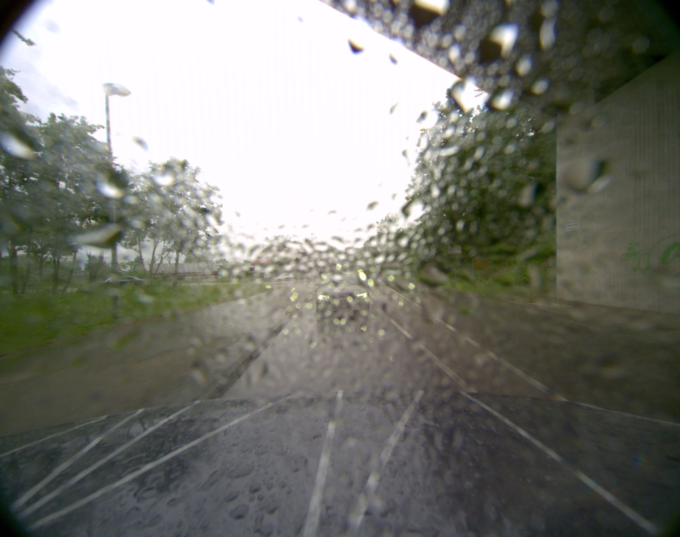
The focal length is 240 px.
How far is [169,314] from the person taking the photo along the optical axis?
8132 mm

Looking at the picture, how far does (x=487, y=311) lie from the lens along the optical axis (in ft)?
27.5

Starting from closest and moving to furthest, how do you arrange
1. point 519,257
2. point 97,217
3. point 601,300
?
point 601,300
point 97,217
point 519,257

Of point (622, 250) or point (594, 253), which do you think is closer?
point (622, 250)

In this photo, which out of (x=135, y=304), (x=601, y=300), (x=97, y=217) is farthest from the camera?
(x=97, y=217)

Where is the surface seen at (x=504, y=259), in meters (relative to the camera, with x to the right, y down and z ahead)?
(12.27, -0.83, 17.93)

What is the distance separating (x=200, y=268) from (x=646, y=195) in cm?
5167

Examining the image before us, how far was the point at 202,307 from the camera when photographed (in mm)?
9776

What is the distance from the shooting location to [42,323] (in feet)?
17.0

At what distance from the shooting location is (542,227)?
19.9 metres

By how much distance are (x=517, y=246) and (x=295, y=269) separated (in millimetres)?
44209

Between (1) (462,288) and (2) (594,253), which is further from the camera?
(1) (462,288)

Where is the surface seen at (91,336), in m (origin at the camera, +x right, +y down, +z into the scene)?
(-5.98, 1.55, 5.72)

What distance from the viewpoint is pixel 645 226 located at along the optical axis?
21.1ft

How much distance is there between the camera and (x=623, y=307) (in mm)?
7022

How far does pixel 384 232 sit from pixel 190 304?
2004 inches

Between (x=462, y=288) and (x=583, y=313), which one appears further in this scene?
(x=462, y=288)

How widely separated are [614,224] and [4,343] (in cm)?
1575

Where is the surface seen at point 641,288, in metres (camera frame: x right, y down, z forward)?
(8.27, 0.48, 6.57)

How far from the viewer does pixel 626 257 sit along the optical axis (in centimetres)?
693

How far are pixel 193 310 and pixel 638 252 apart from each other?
14.3 metres

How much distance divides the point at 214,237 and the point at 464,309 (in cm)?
1559

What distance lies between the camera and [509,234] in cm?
2025
